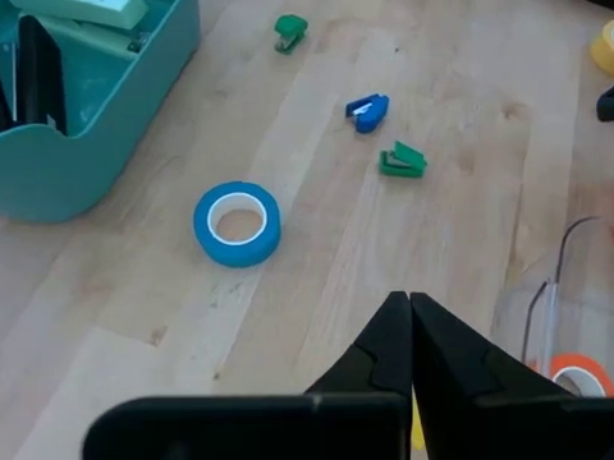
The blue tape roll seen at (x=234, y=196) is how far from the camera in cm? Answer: 31.1 cm.
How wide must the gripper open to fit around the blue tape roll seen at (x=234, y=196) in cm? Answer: I'd put it at 6.1 cm.
